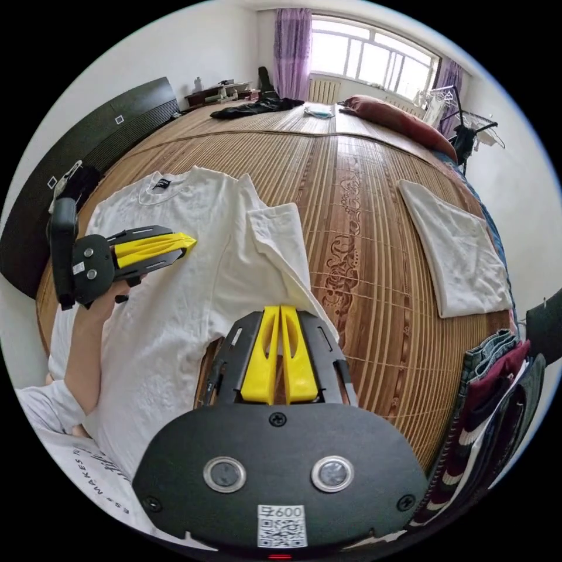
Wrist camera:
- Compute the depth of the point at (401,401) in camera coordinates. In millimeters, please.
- About 175 mm.
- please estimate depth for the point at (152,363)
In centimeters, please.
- About 20.5 cm.
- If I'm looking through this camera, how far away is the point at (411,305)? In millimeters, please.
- About 226 mm.
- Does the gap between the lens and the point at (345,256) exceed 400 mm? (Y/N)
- N.
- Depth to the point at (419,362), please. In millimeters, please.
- About 194 mm.
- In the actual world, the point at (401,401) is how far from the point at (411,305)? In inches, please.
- About 6.2 in.
